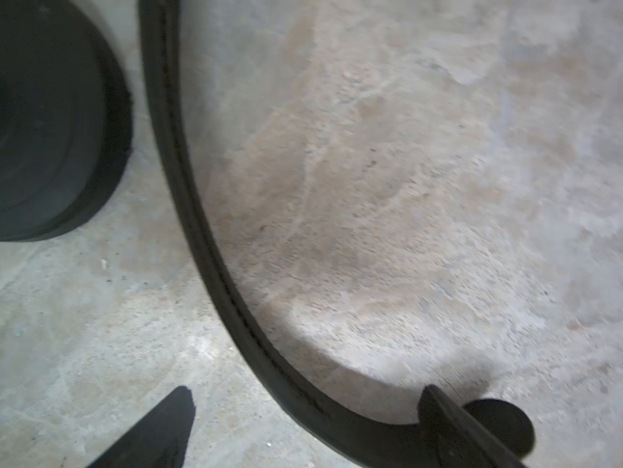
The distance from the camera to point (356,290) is 14 cm.
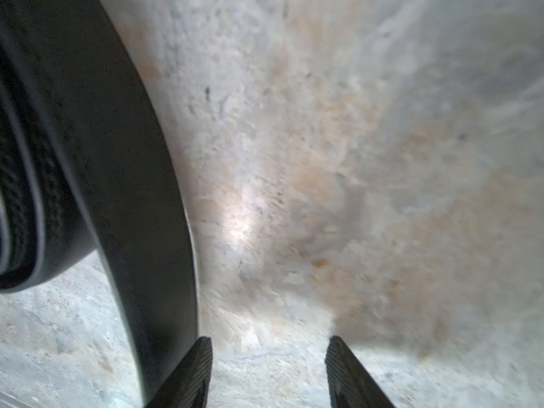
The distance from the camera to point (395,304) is 9 cm.
